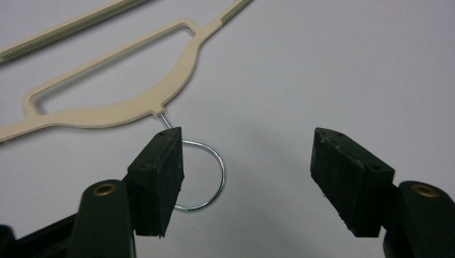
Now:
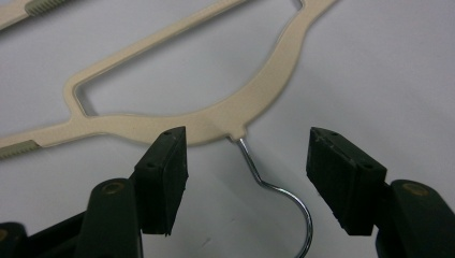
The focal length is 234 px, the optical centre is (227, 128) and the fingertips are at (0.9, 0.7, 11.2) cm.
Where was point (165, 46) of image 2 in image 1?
[103, 68]
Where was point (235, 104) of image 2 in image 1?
[154, 93]
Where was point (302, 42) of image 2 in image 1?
[197, 53]
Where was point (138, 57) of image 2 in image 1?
[83, 76]
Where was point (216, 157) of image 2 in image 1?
[143, 131]
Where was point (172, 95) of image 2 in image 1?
[108, 94]
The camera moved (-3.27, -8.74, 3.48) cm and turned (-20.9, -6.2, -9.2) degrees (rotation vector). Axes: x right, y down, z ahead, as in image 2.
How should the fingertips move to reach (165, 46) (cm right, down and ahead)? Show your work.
Same point in image 1: (103, 68)
Lens distortion: small
Without the rotation = (103, 68) rotated by (20.9, 6.2, 9.2) degrees = (133, -52)
Shift in y = -52 - 46 = -98 px
Pixels from centre = -52 - 128 = -180 px
Depth = (focal length * move down - pixels from centre * move ahead) / shift = (234 * (-8.74) - (-180) * 3.48) / (-98) = (-2045.16 - (-626.4)) / (-98) = -1418.76 / (-98) = 14.5 cm
Right of the camera = (x - centre x) * depth / focal length = (165 - 227) * 14.5 / 234 = -3.8 cm
Down from the camera = (y - centre y) * depth / focal length = (46 - 128) * 14.5 / 234 = -5.1 cm
Offset = (right, down, depth) - fingertips = (-3.8, -5.1, 14.5) - (0.9, 0.7, 11.2) = (-4.7, -5.8, 3.3) cm
Between the fingers? no
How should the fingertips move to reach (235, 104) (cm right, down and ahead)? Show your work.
Same point in image 1: (154, 93)
Lens distortion: small
Without the rotation = (154, 93) rotated by (20.9, 6.2, 9.2) degrees = (187, -12)
Shift in y = -12 - 104 = -116 px
Pixels from centre = -12 - 128 = -140 px
Depth = (focal length * move down - pixels from centre * move ahead) / shift = (234 * (-8.74) - (-140) * 3.48) / (-116) = (-2045.16 - (-487.2)) / (-116) = -1557.96 / (-116) = 13.4 cm
Right of the camera = (x - centre x) * depth / focal length = (235 - 227) * 13.4 / 234 = 0.5 cm
Down from the camera = (y - centre y) * depth / focal length = (104 - 128) * 13.4 / 234 = -1.4 cm
Offset = (right, down, depth) - fingertips = (0.5, -1.4, 13.4) - (0.9, 0.7, 11.2) = (-0.4, -2.1, 2.2) cm
Between the fingers? no
